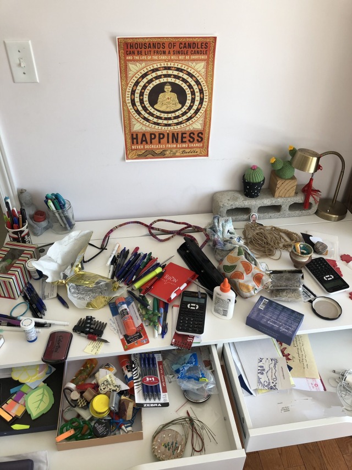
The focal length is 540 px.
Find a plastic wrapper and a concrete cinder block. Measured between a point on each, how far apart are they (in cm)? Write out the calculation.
Plastic wrapper: at (73, 273), depth ≈ 162.8 cm
Concrete cinder block: at (260, 205), depth ≈ 188.1 cm
Gap across the image ≈ 64.6 cm
Depth gap = 188.1 - 162.8 = 25.3 cm
Straight-line distance = sqrt(gap across the image^2 + depth gap^2) = sqrt(64.6^2 + 25.3^2) = 69.4 cm
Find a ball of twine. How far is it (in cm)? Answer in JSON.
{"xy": [268, 239], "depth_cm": 178.0}
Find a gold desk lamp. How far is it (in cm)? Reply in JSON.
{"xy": [312, 167], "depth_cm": 175.1}
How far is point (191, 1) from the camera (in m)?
1.56
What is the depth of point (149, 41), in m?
1.60
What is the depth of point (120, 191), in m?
1.88
